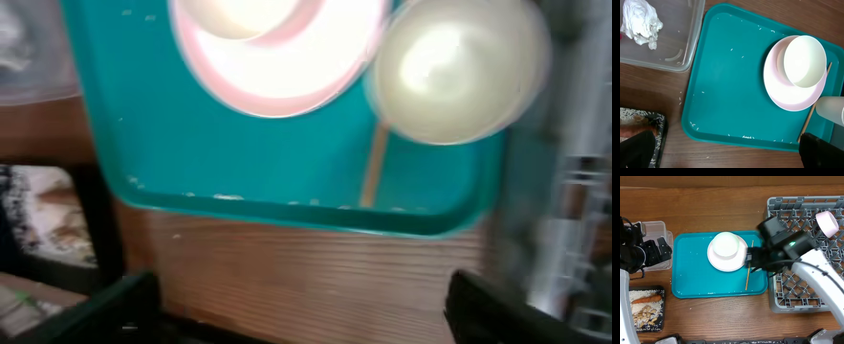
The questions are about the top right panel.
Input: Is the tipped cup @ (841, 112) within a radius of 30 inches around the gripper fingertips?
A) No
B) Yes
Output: B
